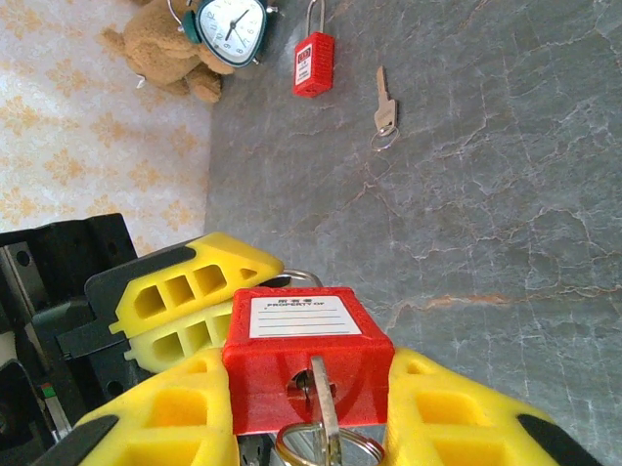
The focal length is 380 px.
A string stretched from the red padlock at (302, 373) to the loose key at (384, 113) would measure 8.9 in.
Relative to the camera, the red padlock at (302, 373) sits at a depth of 3.3 in.
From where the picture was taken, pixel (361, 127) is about 11.8 in away.
